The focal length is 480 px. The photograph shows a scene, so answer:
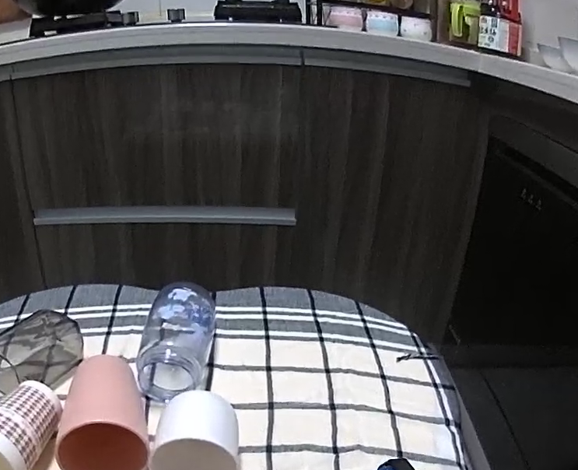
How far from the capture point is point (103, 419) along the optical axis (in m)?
0.307

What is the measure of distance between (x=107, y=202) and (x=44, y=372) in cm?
64.2

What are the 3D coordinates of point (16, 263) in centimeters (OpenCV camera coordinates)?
(-65.5, 5.0, 103.2)

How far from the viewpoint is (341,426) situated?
41.8cm

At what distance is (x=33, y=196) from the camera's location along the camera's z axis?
38.27 inches

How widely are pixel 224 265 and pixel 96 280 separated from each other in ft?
1.019

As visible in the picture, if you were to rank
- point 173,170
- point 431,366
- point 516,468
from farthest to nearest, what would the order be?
point 173,170, point 516,468, point 431,366

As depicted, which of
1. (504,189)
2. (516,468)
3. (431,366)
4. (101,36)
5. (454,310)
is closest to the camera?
(431,366)

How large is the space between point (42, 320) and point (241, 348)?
8.57 inches

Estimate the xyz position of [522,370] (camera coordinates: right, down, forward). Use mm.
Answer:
(453, 226, 809)

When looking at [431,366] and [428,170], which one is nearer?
[431,366]

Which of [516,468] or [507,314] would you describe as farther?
[507,314]

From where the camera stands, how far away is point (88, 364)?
0.382 metres

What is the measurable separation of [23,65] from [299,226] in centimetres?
68.9

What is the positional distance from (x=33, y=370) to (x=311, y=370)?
0.285m

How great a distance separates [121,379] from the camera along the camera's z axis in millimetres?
371

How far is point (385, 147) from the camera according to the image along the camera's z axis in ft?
3.298

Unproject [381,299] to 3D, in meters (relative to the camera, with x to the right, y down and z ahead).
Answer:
(0.228, 0.151, 1.154)

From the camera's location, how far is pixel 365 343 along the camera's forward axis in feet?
1.775

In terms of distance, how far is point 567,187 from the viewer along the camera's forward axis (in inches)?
27.40

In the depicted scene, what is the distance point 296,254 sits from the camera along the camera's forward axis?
42.95 inches

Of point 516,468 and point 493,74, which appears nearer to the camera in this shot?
point 516,468

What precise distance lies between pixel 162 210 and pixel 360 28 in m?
0.699
